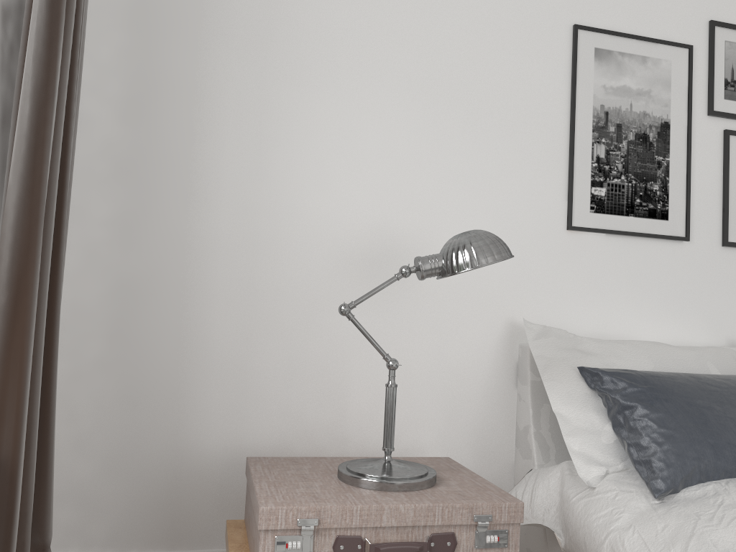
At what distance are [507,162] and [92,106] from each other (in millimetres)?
1458

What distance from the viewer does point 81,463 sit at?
78.3 inches

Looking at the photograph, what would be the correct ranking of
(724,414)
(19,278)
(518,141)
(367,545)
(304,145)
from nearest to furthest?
1. (19,278)
2. (367,545)
3. (724,414)
4. (304,145)
5. (518,141)

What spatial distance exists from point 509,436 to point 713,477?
0.74 meters

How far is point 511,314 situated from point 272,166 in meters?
1.02

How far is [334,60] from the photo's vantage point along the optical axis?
2261mm

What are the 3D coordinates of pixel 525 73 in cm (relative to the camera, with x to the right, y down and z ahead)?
(60, -77, 244)

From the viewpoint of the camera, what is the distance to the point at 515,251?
2.39 m

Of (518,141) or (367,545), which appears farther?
(518,141)

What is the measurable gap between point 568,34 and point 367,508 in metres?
1.96

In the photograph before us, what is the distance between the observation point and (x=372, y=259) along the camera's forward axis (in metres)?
2.25

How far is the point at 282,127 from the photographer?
7.22ft

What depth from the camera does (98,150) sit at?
2.05m

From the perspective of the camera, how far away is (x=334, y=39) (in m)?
2.26

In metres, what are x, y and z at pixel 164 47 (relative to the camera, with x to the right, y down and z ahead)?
(-0.68, -0.76, 2.12)

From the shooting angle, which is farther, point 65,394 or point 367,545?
point 65,394

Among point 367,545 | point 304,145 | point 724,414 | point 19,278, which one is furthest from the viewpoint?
point 304,145

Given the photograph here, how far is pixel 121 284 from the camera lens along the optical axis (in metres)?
2.05

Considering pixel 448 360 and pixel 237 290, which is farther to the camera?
pixel 448 360

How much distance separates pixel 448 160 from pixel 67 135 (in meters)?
1.30

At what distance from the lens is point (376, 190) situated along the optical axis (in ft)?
7.45

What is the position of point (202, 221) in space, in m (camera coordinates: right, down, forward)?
(-0.55, -0.18, 2.12)

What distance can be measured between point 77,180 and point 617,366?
6.08 ft
